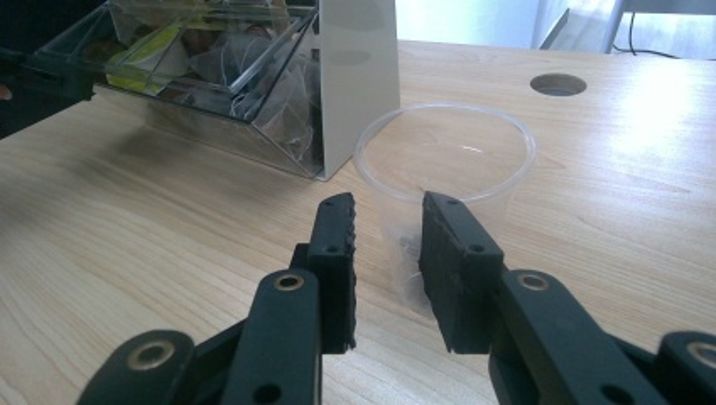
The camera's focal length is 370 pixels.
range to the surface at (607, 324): 179 millimeters
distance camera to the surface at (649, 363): 60 millimeters
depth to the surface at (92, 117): 446 millimeters
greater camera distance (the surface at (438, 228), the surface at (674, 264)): the surface at (674, 264)
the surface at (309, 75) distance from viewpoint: 249 millimeters
